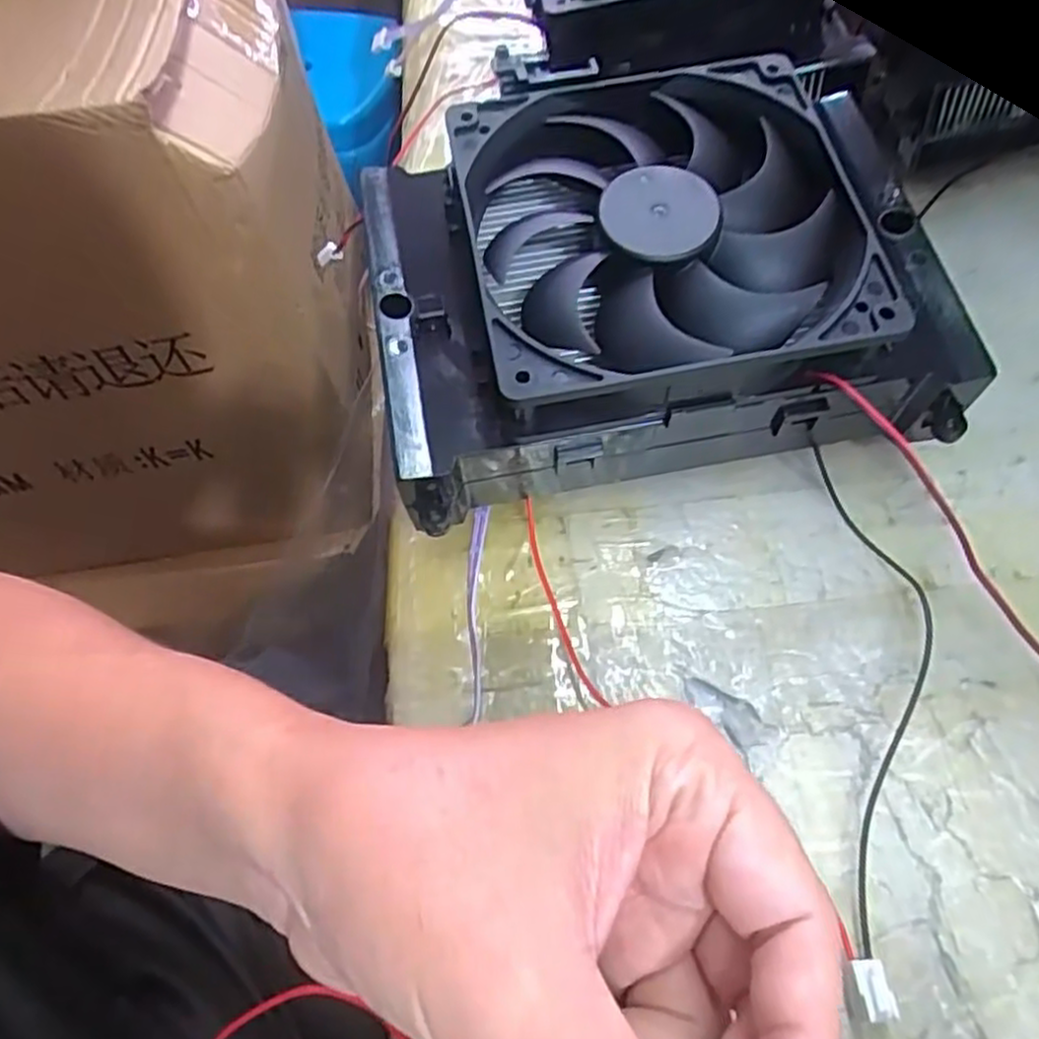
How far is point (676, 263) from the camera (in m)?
0.220
